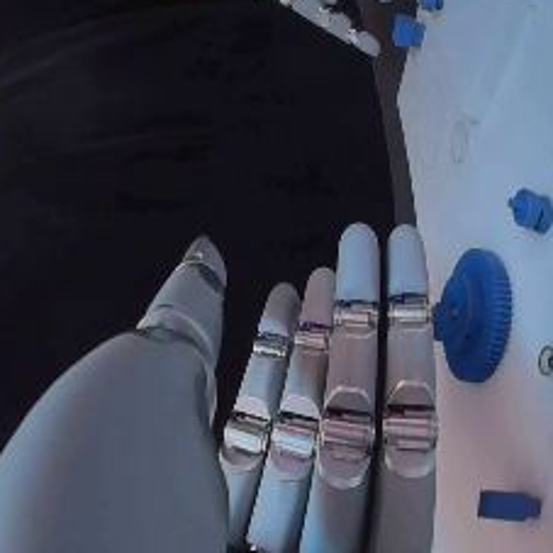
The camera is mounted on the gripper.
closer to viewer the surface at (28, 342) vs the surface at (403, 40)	surface at (403, 40)
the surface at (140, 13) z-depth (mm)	899
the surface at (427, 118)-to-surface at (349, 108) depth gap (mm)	473
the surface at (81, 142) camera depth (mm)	741
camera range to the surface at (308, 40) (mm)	843
